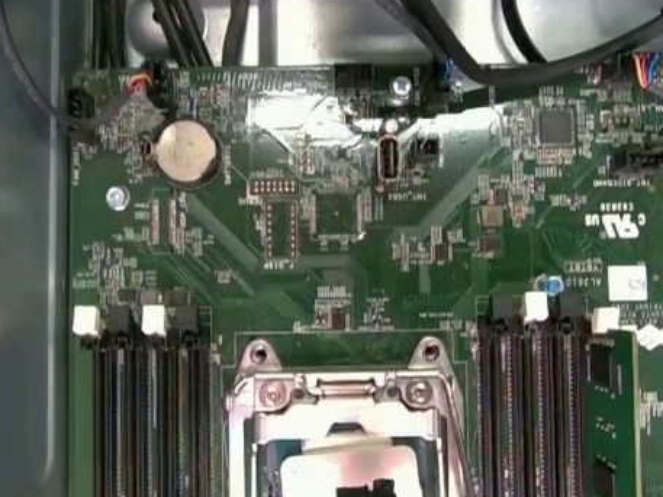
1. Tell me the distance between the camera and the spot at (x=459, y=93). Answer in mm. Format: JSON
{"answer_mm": 195}
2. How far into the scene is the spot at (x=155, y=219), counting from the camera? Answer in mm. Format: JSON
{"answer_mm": 191}
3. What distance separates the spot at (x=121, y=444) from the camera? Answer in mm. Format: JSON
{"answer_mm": 182}
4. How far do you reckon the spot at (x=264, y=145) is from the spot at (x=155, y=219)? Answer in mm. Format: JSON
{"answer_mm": 44}
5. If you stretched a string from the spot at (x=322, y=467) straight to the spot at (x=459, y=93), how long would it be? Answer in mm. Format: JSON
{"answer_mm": 130}
